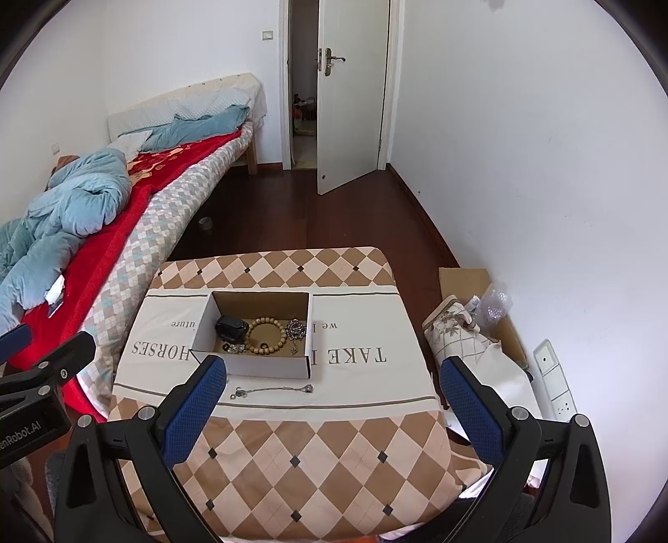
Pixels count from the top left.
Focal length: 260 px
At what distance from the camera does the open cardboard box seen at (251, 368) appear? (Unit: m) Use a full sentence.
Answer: The camera sees the open cardboard box seen at (251, 368) at a depth of 0.361 m.
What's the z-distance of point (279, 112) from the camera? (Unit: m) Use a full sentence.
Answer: From where the picture was taken, point (279, 112) is about 1.782 m away.
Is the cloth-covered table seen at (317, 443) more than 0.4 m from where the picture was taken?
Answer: no
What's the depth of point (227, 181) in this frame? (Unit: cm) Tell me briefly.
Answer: Point (227, 181) sits 203.4 cm from the camera.
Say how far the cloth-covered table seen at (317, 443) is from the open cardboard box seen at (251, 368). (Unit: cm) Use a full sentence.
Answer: A straight line from the cloth-covered table seen at (317, 443) to the open cardboard box seen at (251, 368) would be 14.9 cm long.
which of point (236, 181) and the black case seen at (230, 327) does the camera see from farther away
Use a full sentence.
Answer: Of point (236, 181) and the black case seen at (230, 327), the more distant from the viewpoint is point (236, 181).
